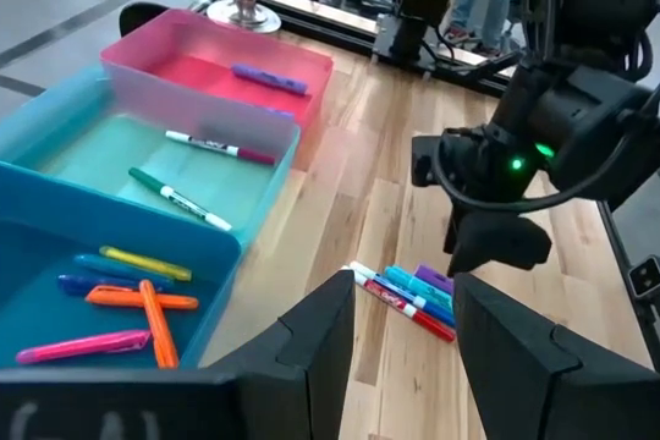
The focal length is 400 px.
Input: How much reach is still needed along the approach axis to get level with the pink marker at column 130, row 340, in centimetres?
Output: 16.9 centimetres ahead.
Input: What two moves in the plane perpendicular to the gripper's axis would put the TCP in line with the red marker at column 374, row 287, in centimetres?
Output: In the gripper's frame, pointing the fingers straight at the red marker at column 374, row 287 calls for a shift of 1.2 centimetres to the left and 15.1 centimetres down.
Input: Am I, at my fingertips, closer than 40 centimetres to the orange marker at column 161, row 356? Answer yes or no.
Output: yes
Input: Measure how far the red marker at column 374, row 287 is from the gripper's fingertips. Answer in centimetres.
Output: 31.2 centimetres away.
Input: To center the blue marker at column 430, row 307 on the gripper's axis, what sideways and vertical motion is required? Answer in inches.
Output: Aligning the claw with the blue marker at column 430, row 307 in the gripper's frame takes 1.8 inches to the right and 6.6 inches down.
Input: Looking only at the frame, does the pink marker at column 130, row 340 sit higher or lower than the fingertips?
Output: In the frame, the pink marker at column 130, row 340 appears lower than the fingertips.
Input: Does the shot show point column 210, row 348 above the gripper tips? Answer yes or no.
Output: No.
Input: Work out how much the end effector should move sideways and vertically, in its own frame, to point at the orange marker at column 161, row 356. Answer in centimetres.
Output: Move 18.3 centimetres to the left and 15.4 centimetres down.
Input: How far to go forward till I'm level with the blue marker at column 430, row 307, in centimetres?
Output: Close to 26.3 centimetres.
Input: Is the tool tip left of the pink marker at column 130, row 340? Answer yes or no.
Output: no
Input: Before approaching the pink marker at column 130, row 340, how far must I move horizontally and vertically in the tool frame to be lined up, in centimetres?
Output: The in-plane displacement from the gripper axis to the pink marker at column 130, row 340 amounts to 20.9 centimetres to the left and 14.2 centimetres down.
